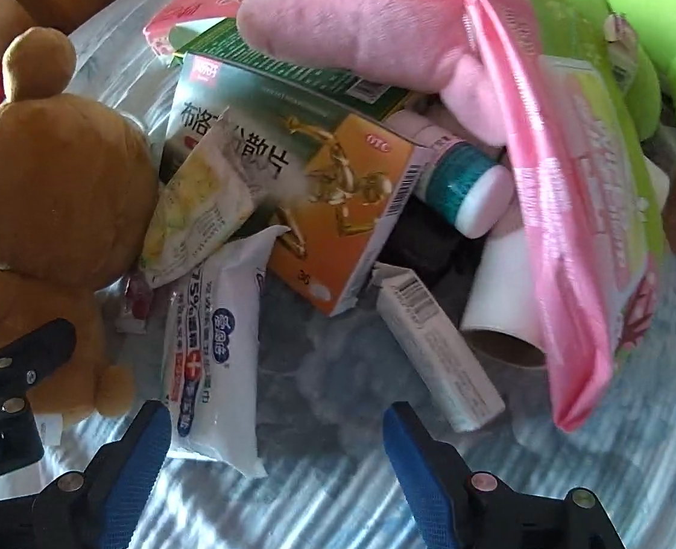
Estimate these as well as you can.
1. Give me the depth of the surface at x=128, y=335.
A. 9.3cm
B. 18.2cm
B
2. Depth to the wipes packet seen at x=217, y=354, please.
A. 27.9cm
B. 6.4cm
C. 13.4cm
C
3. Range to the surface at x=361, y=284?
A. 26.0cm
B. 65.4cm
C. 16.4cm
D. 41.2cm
C
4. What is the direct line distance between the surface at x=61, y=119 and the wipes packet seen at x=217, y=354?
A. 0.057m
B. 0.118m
B
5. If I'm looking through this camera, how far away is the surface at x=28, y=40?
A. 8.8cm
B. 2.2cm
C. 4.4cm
A
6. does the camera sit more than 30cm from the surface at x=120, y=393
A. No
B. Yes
A
